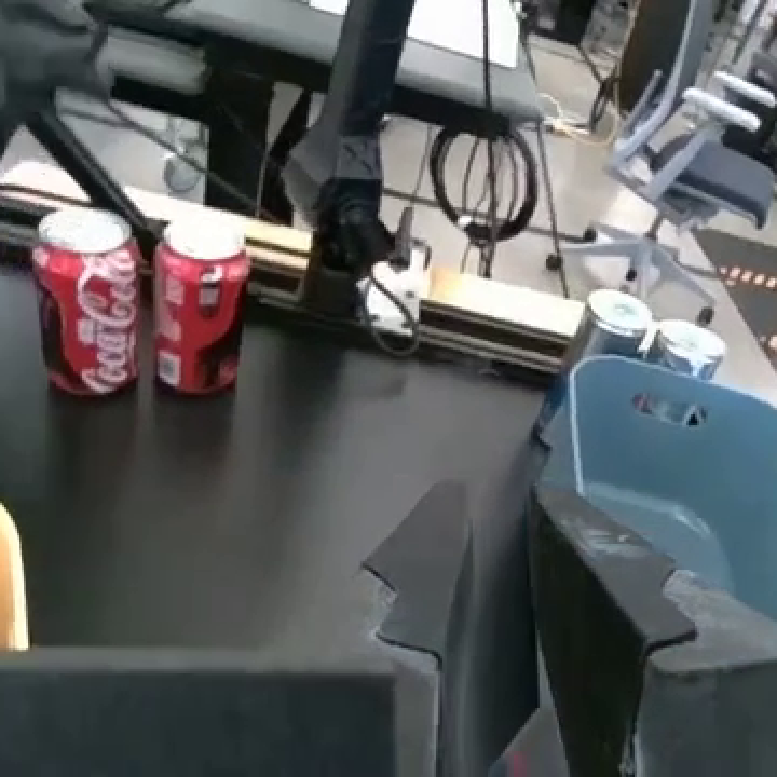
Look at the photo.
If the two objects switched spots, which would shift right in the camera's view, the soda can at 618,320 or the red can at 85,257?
the red can
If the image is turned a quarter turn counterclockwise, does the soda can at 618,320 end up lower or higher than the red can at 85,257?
higher
